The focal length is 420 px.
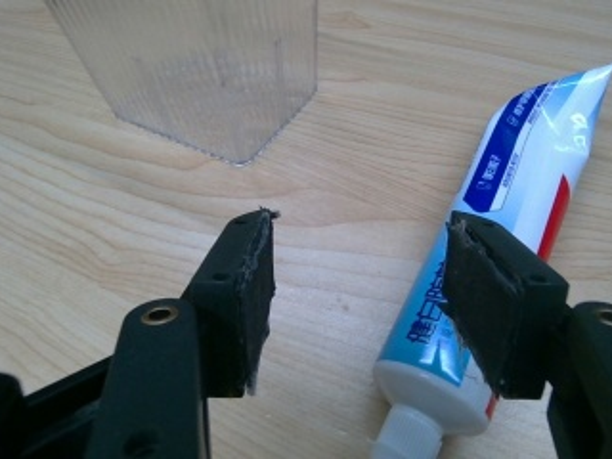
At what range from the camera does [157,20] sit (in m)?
0.16

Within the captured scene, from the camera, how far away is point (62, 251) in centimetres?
19.6

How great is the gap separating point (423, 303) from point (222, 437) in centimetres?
8.3

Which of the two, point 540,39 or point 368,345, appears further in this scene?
point 540,39

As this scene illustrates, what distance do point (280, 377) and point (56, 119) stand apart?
0.691 feet

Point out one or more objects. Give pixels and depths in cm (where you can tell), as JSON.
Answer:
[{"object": "toothpaste tube", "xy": [530, 171], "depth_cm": 15.5}, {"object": "clear container", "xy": [199, 73]}]

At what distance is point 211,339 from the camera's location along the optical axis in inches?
2.97

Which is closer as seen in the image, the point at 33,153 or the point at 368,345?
the point at 368,345

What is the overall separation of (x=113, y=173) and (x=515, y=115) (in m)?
0.20

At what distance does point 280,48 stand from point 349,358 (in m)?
0.14

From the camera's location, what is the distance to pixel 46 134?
0.812 ft

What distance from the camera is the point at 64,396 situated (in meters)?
0.07

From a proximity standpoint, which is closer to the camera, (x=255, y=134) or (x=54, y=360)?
(x=54, y=360)

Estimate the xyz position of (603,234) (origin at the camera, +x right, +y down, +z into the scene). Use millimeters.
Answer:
(133, 2, 178)

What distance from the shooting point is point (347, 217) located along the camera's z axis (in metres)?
0.20

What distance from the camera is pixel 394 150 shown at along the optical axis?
219mm

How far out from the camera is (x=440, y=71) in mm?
257

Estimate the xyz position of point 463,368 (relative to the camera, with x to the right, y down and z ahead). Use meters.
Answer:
(0.044, 0.039, 0.114)
